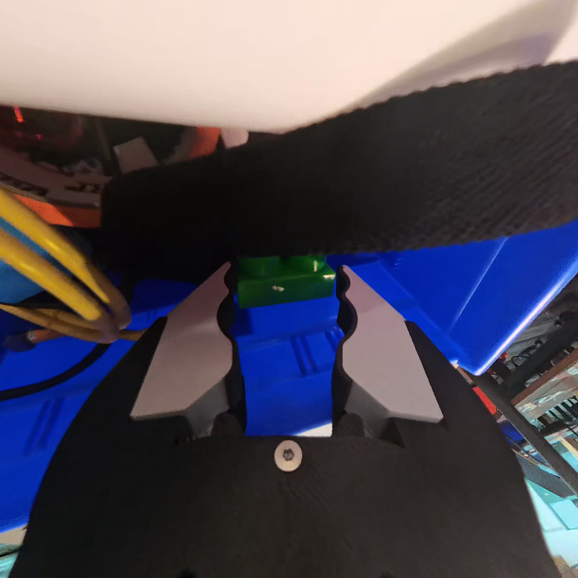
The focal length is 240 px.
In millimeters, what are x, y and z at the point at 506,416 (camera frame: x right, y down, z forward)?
(357, 209, 398)

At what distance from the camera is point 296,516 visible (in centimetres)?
4.3

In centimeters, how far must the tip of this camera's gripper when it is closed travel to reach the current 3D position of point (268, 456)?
11.4

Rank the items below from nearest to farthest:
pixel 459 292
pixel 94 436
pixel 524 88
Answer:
pixel 524 88, pixel 94 436, pixel 459 292

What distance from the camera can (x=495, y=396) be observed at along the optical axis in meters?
0.416

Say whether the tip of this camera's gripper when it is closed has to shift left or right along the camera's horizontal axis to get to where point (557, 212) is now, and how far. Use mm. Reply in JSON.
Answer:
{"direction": "right", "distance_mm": 47}

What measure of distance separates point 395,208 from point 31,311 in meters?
0.181

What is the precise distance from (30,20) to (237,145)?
0.043m

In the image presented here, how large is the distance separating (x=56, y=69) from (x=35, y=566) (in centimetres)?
7.7

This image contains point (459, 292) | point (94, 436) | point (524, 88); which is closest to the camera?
point (524, 88)

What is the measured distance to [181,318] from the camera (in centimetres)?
9.0

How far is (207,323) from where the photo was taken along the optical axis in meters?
0.088

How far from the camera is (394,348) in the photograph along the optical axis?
0.081 meters

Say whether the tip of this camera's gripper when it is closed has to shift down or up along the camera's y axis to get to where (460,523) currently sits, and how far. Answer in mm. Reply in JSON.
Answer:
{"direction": "down", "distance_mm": 57}

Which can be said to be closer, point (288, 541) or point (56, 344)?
point (288, 541)

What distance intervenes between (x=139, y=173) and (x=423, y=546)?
0.099m

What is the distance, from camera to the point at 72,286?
7.6cm

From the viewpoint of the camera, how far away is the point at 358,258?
194mm

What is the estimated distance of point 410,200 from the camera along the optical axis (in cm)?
4.3

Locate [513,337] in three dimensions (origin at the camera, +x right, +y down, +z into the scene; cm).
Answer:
(10.9, 2.4, 11.8)

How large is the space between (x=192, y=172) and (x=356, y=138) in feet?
0.136

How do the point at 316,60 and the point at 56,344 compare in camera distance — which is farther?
the point at 56,344

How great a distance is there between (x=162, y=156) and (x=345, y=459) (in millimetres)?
134

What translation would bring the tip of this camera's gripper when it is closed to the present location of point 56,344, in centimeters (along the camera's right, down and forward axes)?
(-14.5, 5.1, 0.0)

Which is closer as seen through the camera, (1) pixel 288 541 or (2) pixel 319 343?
(1) pixel 288 541

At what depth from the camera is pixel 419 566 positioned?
3.8cm

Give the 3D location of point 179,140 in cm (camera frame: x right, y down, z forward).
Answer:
(-4.8, -6.5, 10.6)
